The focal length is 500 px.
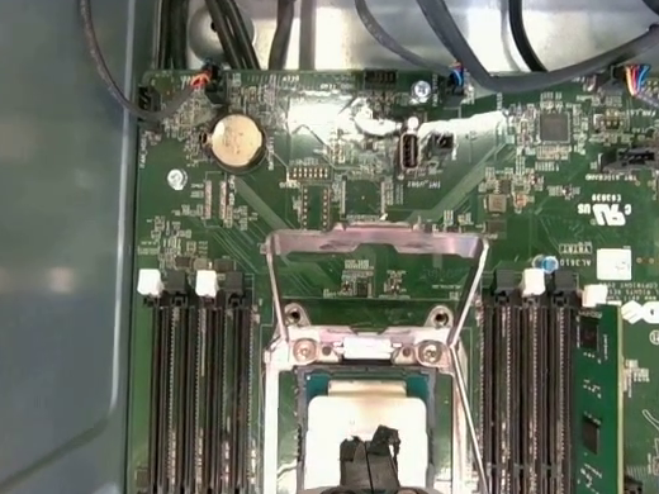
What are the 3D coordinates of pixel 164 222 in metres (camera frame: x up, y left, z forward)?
(0.010, 0.065, 0.198)

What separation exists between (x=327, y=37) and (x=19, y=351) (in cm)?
16.6

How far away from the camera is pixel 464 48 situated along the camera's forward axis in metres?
0.161

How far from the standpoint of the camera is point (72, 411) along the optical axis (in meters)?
0.159

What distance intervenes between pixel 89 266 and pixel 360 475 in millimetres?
111

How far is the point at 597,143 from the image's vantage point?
0.195m

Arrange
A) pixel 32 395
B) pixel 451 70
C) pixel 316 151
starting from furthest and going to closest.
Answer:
pixel 316 151 > pixel 451 70 > pixel 32 395

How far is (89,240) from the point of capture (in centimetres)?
16.9

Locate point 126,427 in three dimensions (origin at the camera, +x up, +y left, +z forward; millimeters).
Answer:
(-70, 79, 193)

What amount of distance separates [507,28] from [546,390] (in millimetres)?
150

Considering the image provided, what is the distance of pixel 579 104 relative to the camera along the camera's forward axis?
0.196 m

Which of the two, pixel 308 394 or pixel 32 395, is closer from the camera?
pixel 32 395

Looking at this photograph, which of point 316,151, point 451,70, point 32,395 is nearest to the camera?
point 32,395

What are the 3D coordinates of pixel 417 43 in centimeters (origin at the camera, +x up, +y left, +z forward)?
(8.7, -3.8, 21.4)

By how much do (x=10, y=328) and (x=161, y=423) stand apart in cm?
7.8

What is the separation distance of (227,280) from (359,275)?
0.050 metres

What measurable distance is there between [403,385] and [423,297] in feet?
0.112

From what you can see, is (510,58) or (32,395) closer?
(32,395)

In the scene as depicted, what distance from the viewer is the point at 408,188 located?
196mm

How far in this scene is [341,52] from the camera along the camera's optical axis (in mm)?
215

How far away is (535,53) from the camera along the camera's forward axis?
0.662ft

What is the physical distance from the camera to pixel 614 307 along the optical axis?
0.531ft

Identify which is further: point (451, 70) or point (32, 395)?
point (451, 70)
